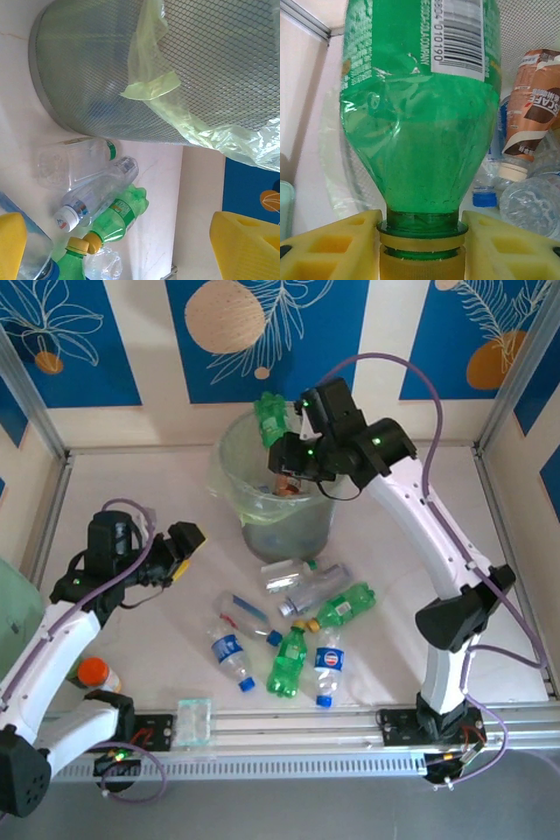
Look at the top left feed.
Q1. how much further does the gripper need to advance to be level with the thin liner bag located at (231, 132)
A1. 3.1 inches

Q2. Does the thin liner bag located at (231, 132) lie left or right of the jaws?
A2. Right

